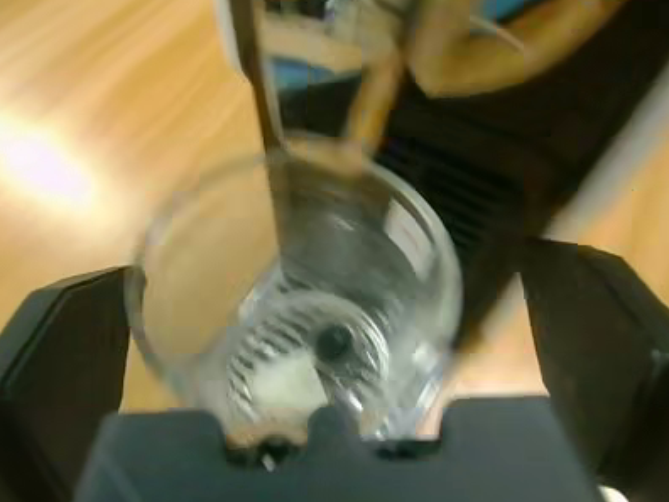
estimated depth of point <2, 102> (inches)	11.6
camera-to-point <125, 152> distance (inches)	10.8
Euclidean distance point <2, 102> to point <156, 19> (inches)	4.2
point <12, 36> depth (from camera) (inches)	12.8
depth order point <661, 56> vs point <24, 132> - farther	point <24, 132>
point <624, 141> camera range (inches)	3.8
